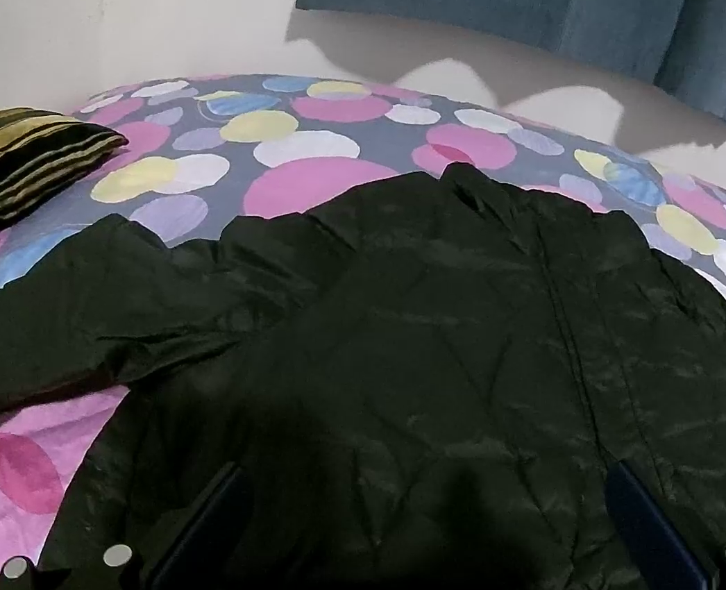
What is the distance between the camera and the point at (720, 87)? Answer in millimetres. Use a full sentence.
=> The z-distance from the camera to the point at (720, 87) is 497 mm.
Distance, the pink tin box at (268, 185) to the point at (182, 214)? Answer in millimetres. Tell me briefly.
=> There isn't a pink tin box in this view.
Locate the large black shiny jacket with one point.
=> (466, 340)
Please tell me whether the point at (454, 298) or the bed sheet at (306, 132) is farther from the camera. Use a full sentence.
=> Measured from the camera, the farther of the point at (454, 298) and the bed sheet at (306, 132) is the bed sheet at (306, 132).
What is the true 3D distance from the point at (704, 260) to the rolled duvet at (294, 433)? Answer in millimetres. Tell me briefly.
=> This photo doesn't show any rolled duvet.
